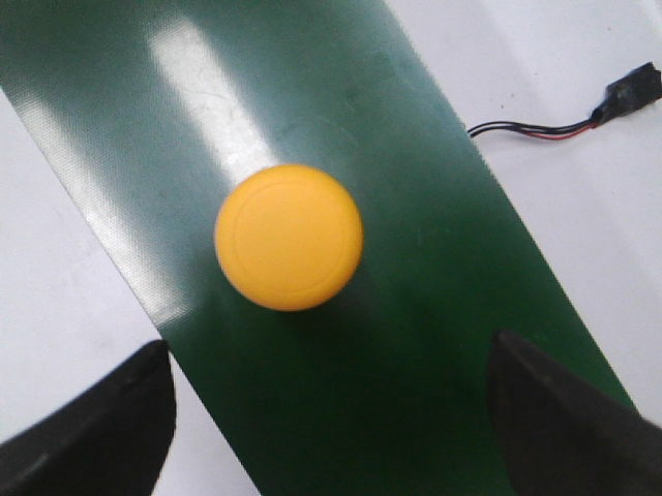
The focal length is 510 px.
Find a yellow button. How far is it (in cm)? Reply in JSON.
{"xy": [288, 238], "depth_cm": 12.0}
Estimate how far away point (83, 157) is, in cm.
20.1
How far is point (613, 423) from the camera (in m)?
0.078
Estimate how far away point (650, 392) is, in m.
0.284
